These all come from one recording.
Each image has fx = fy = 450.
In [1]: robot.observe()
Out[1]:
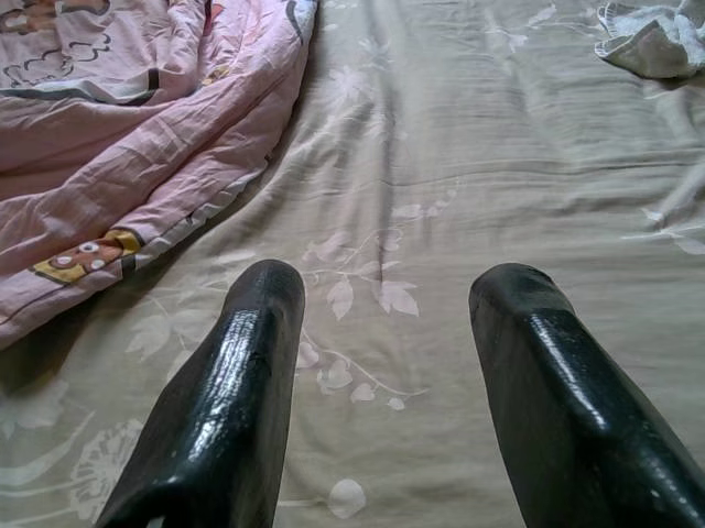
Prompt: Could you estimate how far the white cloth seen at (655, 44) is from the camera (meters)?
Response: It's 0.503 metres away.

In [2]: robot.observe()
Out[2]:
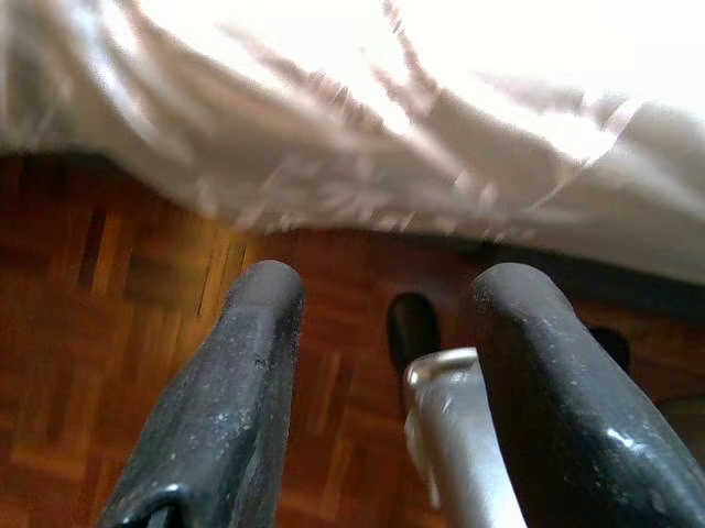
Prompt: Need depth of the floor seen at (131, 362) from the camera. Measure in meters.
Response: About 0.703 metres.

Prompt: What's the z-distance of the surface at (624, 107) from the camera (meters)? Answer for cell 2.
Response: Approximately 0.203 metres.

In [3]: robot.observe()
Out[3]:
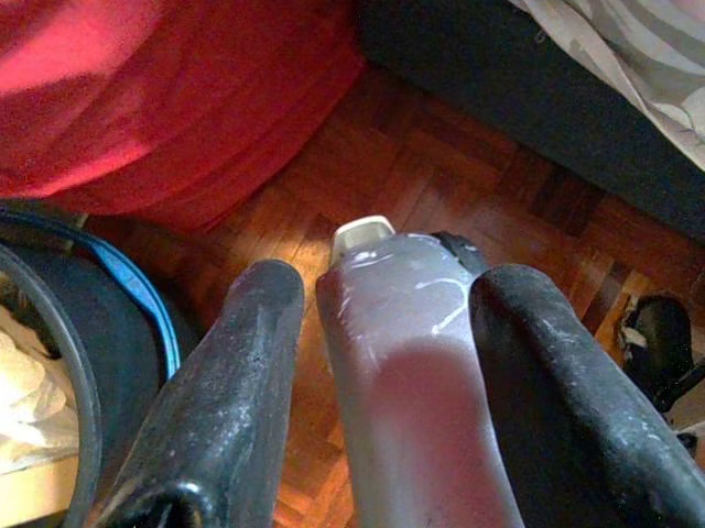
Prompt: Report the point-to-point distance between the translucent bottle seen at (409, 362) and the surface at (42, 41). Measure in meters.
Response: About 0.222 metres, straight-line.

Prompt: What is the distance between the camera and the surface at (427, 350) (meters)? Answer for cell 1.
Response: About 0.310 metres from the camera.

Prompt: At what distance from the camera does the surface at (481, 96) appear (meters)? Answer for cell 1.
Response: The depth is 0.508 metres.

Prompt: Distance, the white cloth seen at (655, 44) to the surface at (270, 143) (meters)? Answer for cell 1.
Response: They're about 0.455 metres apart.

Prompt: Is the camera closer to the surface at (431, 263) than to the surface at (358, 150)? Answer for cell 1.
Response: Yes.

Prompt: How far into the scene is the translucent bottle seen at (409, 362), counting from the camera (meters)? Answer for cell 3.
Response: About 0.120 metres from the camera.

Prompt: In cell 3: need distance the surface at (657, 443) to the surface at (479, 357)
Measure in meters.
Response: Somewhere around 0.041 metres.

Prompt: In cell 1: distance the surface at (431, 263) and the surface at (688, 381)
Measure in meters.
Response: They're about 0.188 metres apart.

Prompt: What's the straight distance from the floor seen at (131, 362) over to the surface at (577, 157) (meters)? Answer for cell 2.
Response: It's about 0.703 metres.

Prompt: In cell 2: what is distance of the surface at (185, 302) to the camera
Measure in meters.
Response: It's 0.697 metres away.

